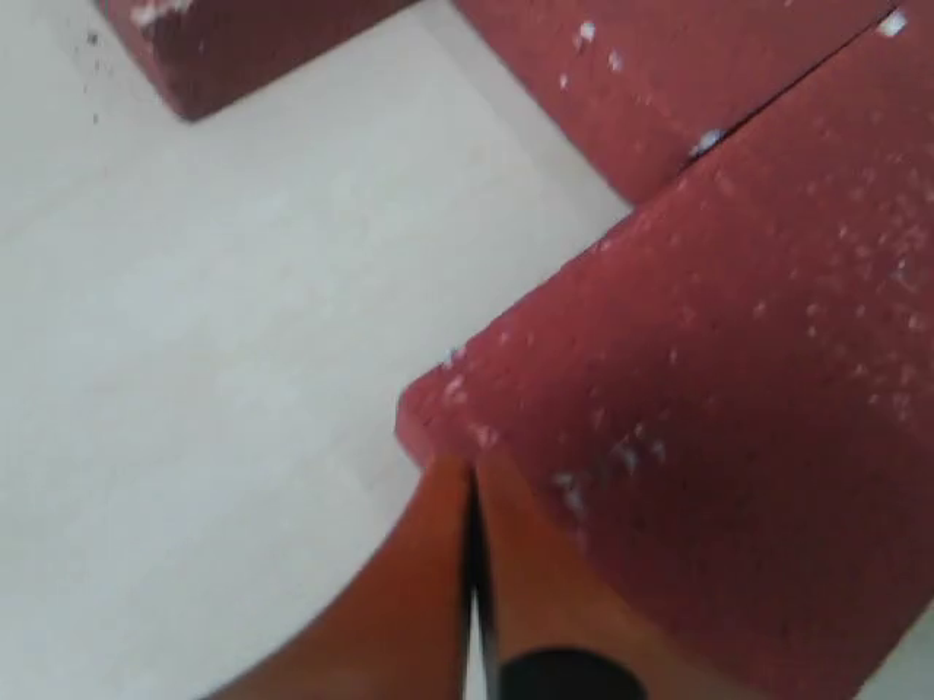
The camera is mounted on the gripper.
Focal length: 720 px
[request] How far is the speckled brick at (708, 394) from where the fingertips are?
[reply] Close to 8.1 centimeters.
